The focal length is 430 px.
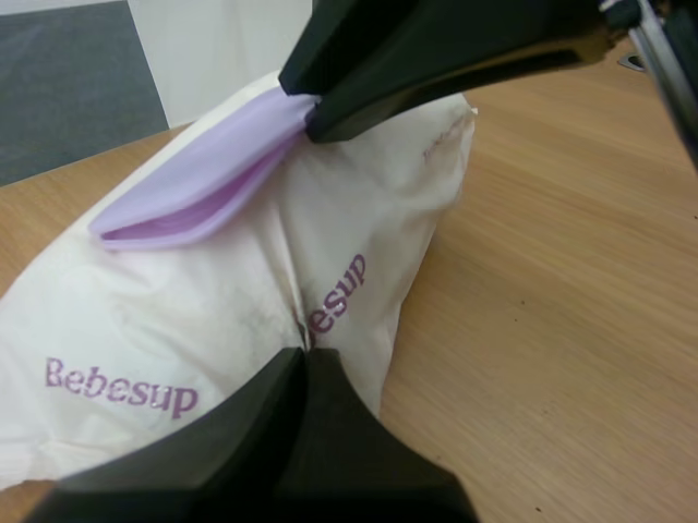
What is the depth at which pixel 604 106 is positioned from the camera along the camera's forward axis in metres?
0.368

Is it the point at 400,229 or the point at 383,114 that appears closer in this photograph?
the point at 383,114

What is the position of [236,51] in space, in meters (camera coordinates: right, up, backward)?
(-0.094, 0.164, -0.330)

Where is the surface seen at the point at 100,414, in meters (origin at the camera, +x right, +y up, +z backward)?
(-0.069, -0.042, -0.113)

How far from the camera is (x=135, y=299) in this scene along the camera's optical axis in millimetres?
117

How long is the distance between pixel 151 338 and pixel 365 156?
3.47 inches

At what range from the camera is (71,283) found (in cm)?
12.2

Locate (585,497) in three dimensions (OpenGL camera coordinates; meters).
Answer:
(0.077, -0.080, -0.142)

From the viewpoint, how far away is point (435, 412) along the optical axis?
16.2cm

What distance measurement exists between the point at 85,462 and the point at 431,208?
13.2cm

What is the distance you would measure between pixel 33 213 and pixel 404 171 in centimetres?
21.5

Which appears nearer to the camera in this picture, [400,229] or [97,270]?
[97,270]

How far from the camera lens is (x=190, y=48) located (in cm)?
30.3

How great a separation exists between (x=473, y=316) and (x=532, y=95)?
0.892ft

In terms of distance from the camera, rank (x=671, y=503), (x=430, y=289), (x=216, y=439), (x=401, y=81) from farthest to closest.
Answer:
1. (x=430, y=289)
2. (x=671, y=503)
3. (x=401, y=81)
4. (x=216, y=439)

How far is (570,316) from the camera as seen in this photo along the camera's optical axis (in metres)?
0.198

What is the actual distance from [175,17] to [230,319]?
264 mm

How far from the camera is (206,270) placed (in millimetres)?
118

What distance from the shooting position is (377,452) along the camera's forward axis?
0.067 m

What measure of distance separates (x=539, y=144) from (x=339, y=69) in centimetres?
25.6

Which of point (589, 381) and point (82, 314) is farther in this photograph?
point (589, 381)

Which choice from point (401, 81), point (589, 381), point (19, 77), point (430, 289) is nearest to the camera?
point (401, 81)

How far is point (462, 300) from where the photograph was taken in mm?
203
